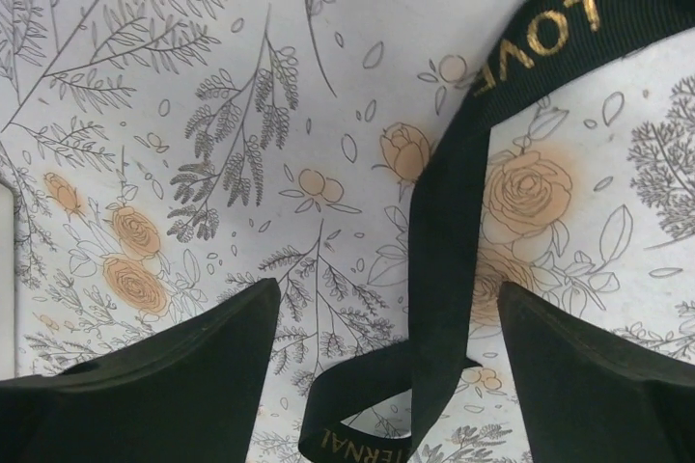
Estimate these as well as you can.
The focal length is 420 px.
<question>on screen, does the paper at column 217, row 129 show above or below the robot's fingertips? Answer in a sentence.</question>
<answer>The paper at column 217, row 129 appears above the robot's fingertips in the camera image.</answer>
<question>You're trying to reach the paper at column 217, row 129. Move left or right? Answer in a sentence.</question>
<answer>Horizontally, the paper at column 217, row 129 is offset from the gripper to the left.</answer>
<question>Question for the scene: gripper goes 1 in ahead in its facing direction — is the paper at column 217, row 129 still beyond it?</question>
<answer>yes</answer>
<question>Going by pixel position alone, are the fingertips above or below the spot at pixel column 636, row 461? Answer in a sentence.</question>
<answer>The fingertips appear above the spot at pixel column 636, row 461 in the camera image.</answer>
